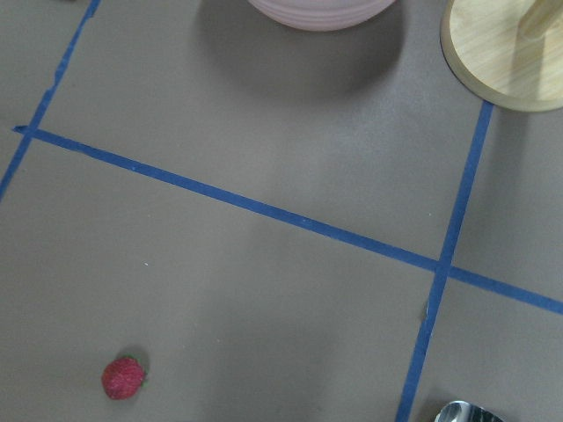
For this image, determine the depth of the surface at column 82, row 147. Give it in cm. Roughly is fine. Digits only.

38

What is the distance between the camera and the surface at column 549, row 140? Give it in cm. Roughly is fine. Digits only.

36

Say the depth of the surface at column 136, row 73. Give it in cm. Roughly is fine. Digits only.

40

